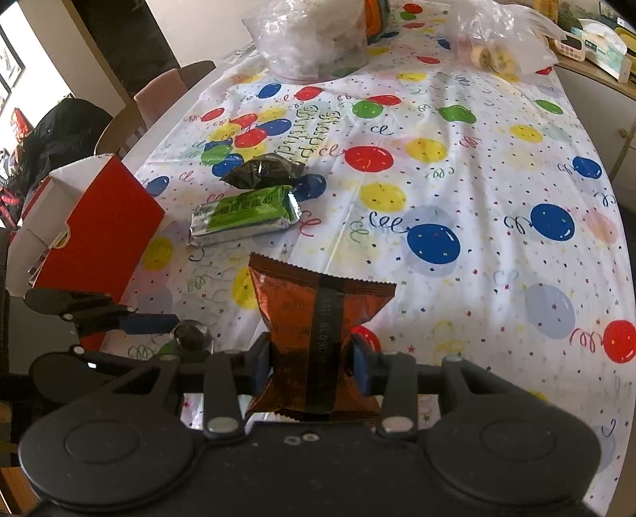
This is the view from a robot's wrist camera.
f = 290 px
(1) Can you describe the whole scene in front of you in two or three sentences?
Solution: I am looking over a long table covered with a white cloth printed with colourful balloons, and a shiny orange-brown packet is between my black gripper fingers. A green and silver packet and a dark packet lie further along, with a red and white box to the left. Clear plastic bags sit at the far end, and there are chairs beside the table.
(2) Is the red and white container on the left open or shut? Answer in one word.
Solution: Open
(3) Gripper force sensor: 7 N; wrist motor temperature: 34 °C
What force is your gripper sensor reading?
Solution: My gripper force sensor reads 7 N.
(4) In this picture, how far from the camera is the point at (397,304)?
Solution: 0.210 m
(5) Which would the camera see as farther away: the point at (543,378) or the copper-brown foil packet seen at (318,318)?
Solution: The point at (543,378)
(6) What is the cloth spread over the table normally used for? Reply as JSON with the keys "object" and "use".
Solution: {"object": "tablecloth", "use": "covering and decorating a table"}
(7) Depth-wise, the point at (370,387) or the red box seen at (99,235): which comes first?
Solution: The point at (370,387)
